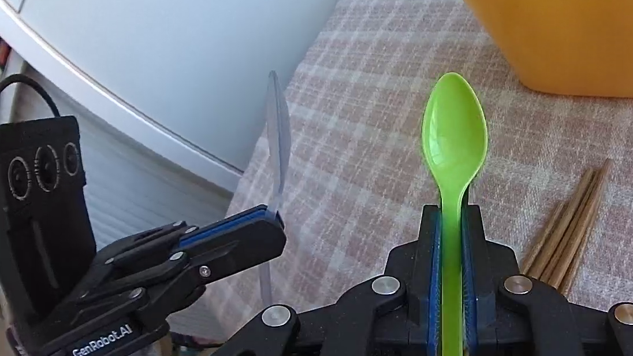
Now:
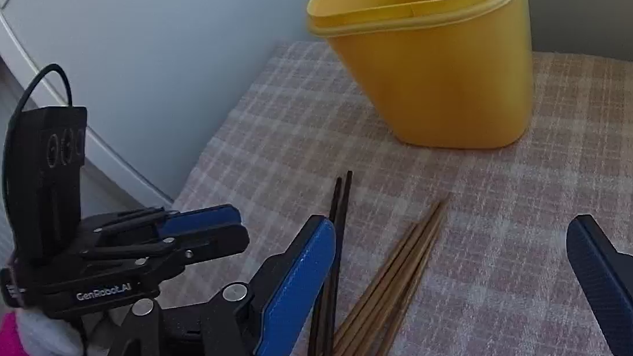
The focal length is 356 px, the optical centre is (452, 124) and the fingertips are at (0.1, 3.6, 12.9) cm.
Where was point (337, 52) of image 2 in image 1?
out of view
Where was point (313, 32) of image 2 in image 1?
out of view
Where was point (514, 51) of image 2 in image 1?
out of view
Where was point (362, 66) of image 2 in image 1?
out of view
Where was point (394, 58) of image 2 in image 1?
out of view
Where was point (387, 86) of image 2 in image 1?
[518, 12]
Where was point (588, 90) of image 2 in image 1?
out of view
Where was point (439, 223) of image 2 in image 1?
[597, 200]
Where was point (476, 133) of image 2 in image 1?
out of view
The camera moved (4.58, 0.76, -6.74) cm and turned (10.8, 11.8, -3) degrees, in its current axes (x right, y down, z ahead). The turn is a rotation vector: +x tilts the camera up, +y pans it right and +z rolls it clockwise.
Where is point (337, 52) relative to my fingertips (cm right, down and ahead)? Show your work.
Same point in image 1: out of view, so can't triangulate
Depth ≈ 21.5 cm
Right of the camera ≈ -7.3 cm
Down from the camera ≈ -4.5 cm
Offset = (right, down, depth) - fingertips = (-7.3, -4.5, 21.5) - (0.1, 3.6, 12.9) = (-7.4, -8.1, 8.6) cm
Would the fingertips close on that exact spot? no
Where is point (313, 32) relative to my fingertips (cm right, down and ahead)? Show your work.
Same point in image 1: out of view, so can't triangulate
Depth ≈ 20.2 cm
Right of the camera ≈ -8.5 cm
Down from the camera ≈ -5.6 cm
Offset = (right, down, depth) - fingertips = (-8.5, -5.6, 20.2) - (0.1, 3.6, 12.9) = (-8.6, -9.2, 7.3) cm
Would the fingertips close on that exact spot? no
